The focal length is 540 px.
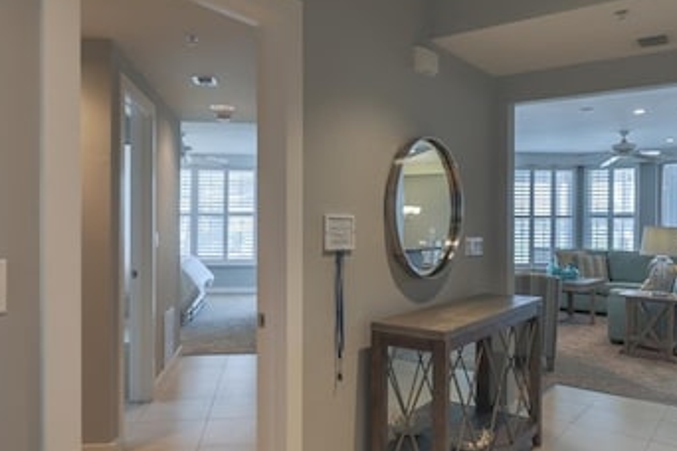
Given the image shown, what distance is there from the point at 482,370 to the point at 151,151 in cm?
288

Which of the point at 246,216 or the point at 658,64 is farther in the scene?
the point at 246,216

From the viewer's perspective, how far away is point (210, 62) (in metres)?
3.54

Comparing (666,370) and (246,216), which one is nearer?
(666,370)

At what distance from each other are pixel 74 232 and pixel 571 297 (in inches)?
291

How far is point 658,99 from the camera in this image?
586cm

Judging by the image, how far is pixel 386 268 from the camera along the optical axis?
259 centimetres

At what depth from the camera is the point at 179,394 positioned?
425cm

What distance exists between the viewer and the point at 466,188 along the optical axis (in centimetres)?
332

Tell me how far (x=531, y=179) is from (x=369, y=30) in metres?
8.81

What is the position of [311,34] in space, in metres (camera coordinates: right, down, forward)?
(-0.11, -0.76, 2.19)

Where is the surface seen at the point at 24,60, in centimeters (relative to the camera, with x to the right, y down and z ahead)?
(-76, -40, 132)

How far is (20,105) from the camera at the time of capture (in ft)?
4.32

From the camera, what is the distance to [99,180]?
3.18 m

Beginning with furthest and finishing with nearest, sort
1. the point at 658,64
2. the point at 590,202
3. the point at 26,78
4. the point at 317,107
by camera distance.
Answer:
the point at 590,202 > the point at 658,64 > the point at 317,107 > the point at 26,78

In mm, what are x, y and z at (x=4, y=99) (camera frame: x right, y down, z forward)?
(-787, -295, 1292)

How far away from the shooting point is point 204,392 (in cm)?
430

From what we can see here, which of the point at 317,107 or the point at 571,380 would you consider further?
the point at 571,380

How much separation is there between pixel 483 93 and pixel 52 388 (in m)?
3.02

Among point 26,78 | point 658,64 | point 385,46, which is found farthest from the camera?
point 658,64

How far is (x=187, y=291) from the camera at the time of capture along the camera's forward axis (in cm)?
757

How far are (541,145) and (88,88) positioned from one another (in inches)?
317

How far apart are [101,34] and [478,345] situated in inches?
106
